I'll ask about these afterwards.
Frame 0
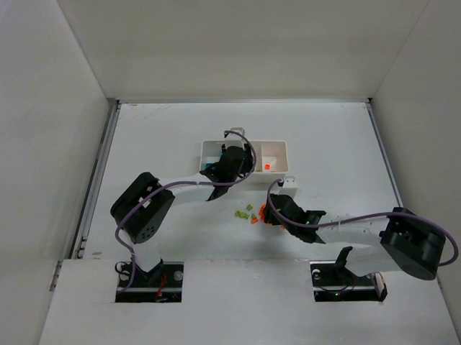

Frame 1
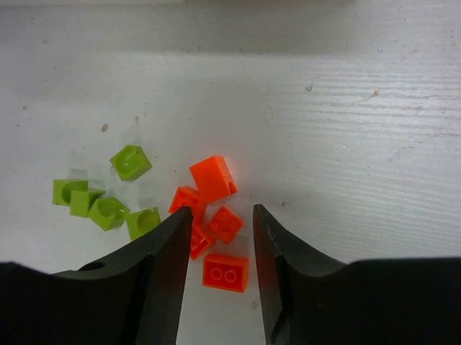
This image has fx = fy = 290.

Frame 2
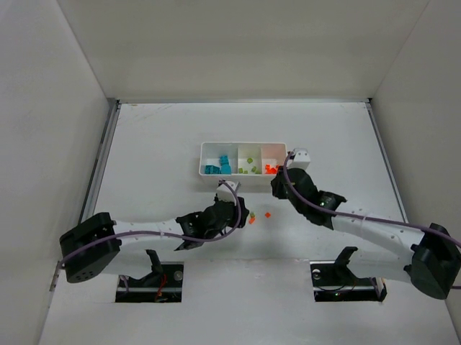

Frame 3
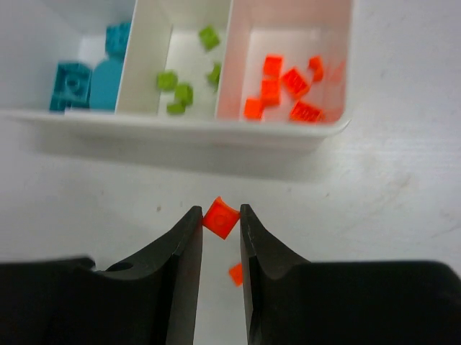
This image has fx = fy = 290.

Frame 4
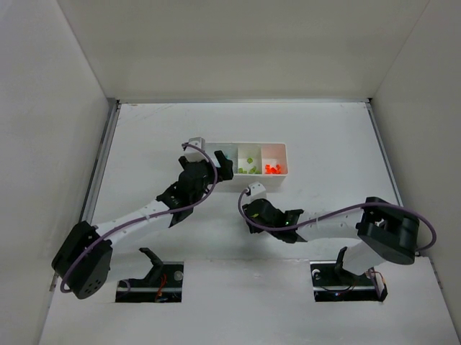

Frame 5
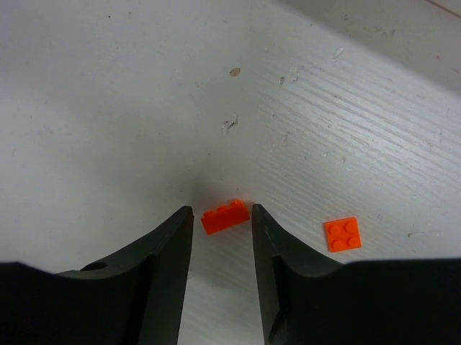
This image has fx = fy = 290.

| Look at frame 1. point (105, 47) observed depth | 18.1 centimeters |
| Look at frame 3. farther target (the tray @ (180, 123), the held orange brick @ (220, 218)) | The tray |
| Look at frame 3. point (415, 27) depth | 24.4 centimeters |
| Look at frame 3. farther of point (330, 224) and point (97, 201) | Point (97, 201) |
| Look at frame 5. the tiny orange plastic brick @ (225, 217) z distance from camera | 15.2 centimeters |
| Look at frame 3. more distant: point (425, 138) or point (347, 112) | Point (425, 138) |
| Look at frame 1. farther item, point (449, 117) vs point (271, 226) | Point (449, 117) |
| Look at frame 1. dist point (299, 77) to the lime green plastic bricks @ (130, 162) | 10.7 centimeters |
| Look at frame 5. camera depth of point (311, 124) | 14.5 centimeters |
